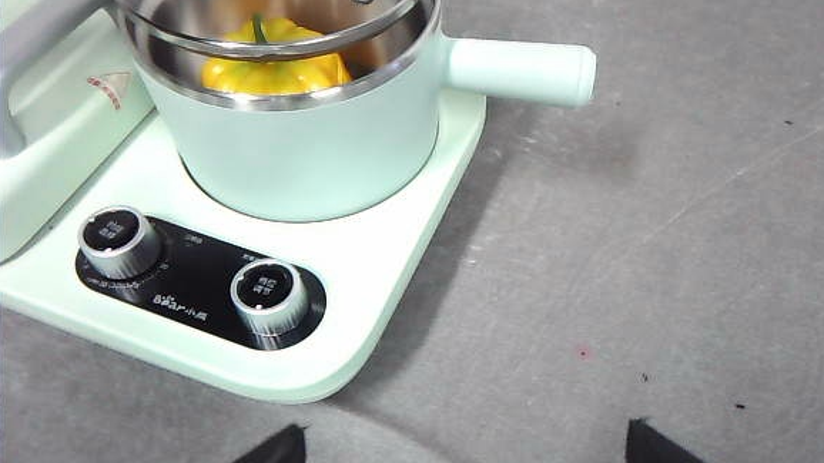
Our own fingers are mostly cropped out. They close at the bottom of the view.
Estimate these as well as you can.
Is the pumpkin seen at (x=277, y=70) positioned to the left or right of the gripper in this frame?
That's left.
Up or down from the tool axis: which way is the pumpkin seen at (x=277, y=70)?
Move up.
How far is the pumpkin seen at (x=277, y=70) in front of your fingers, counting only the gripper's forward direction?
About 0.248m along the axis.
